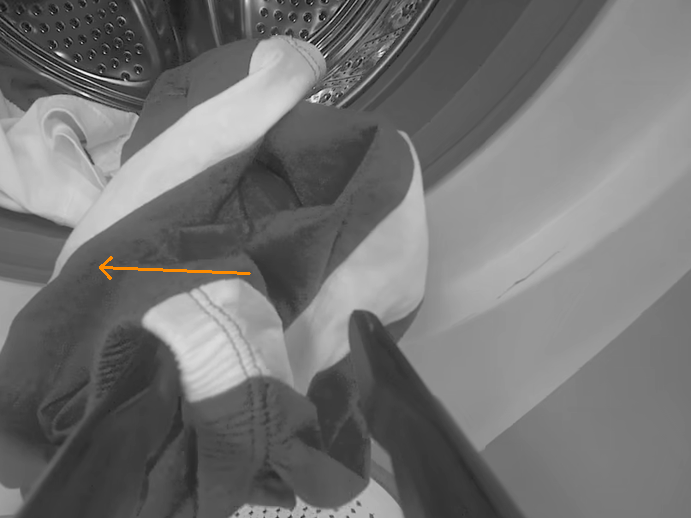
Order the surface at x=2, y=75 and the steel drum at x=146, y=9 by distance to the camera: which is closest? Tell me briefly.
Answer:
It looks like the surface at x=2, y=75 is nearer.
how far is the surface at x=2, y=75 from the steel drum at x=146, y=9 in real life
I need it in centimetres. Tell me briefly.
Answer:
About 26.3 centimeters apart.
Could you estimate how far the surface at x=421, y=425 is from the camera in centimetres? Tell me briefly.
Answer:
7.0 centimeters.
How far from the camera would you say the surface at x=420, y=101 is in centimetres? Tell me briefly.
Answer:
The camera is 17.4 centimeters from the surface at x=420, y=101.
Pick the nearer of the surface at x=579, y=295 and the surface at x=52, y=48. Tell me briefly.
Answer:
Pretty sure it's the surface at x=579, y=295.
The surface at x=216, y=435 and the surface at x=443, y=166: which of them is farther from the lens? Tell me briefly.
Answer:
The surface at x=443, y=166 is deeper.
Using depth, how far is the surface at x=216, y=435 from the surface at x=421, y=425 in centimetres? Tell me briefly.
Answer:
~4.3 centimeters
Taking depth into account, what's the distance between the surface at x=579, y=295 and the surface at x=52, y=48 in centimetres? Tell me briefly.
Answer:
They're about 50.2 centimeters apart.
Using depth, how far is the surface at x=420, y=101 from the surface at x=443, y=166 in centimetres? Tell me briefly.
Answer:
Around 2.8 centimeters.
